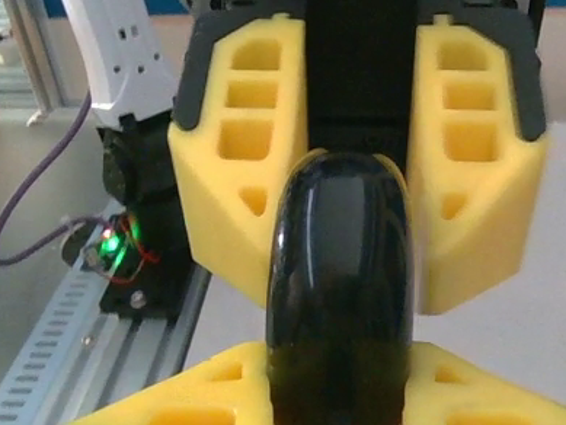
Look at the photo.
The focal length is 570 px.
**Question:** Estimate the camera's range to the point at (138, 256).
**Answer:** 0.545 metres.

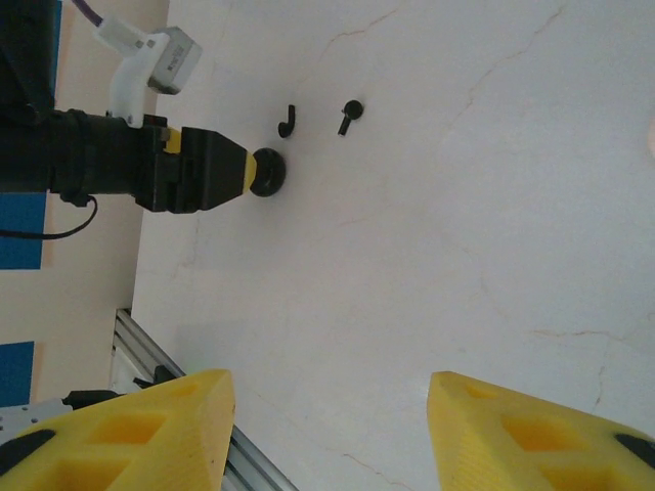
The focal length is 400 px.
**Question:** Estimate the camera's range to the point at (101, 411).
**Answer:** 0.069 metres.

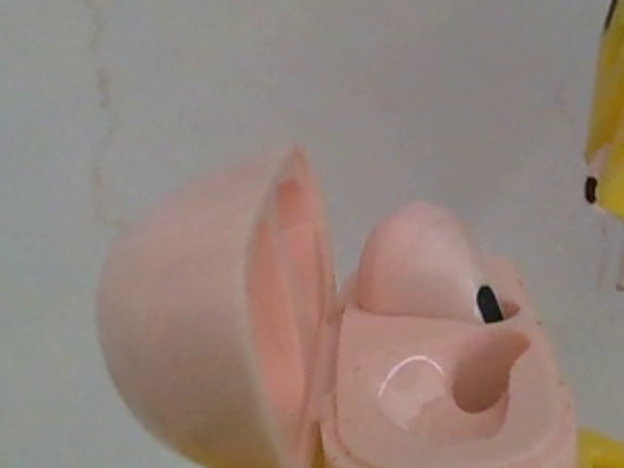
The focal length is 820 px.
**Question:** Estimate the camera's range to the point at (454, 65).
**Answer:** 0.311 metres.

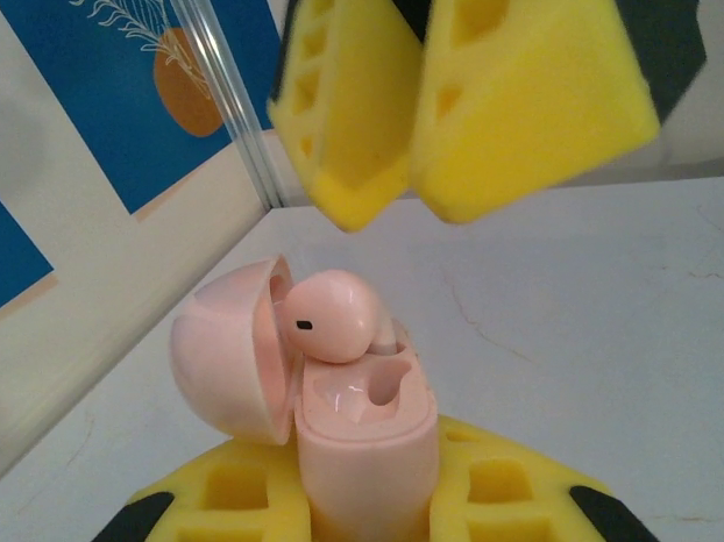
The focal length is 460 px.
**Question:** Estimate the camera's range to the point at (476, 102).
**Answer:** 0.065 metres.

